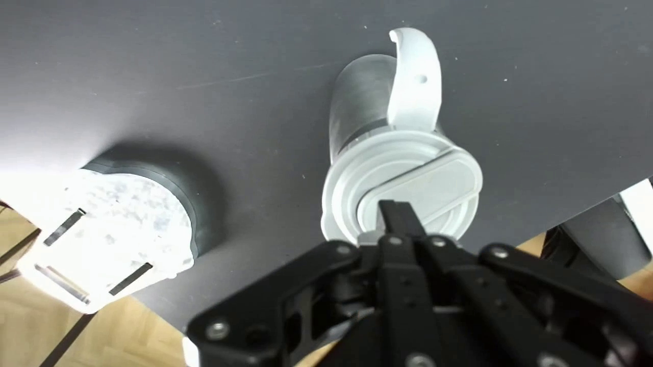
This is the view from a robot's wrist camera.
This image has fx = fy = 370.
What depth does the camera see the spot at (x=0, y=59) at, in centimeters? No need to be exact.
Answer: 42 centimeters
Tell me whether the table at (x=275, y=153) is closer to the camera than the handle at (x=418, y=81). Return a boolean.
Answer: false
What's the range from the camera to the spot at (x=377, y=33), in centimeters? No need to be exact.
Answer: 39 centimeters
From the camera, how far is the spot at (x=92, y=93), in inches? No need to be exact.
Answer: 17 inches
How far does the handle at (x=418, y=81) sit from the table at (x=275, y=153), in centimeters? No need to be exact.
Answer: 28 centimeters
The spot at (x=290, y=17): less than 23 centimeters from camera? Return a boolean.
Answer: false
